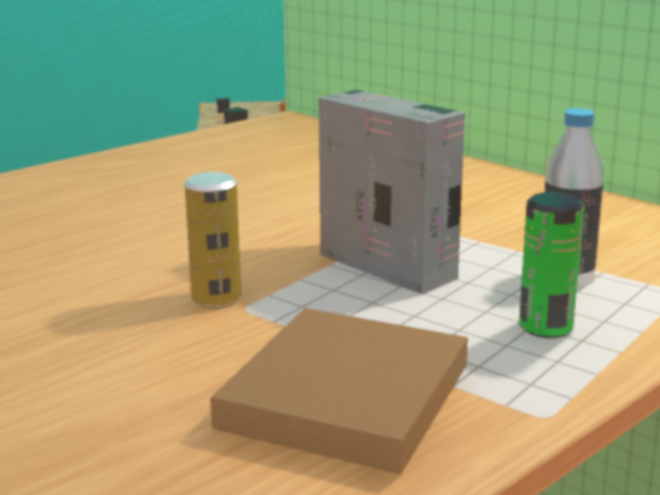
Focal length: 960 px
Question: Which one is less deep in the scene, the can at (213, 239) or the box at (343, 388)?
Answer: The box

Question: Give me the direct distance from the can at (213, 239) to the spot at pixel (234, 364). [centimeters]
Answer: ~14 cm

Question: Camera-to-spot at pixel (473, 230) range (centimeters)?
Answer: ~120 cm

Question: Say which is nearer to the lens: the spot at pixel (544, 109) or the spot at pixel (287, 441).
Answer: The spot at pixel (287, 441)

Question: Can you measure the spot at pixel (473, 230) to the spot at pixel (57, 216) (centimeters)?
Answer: ~54 cm

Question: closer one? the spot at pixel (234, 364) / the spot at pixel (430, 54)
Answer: The spot at pixel (234, 364)

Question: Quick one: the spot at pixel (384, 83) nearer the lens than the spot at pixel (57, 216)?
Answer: No

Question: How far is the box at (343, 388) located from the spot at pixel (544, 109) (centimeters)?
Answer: ~74 cm

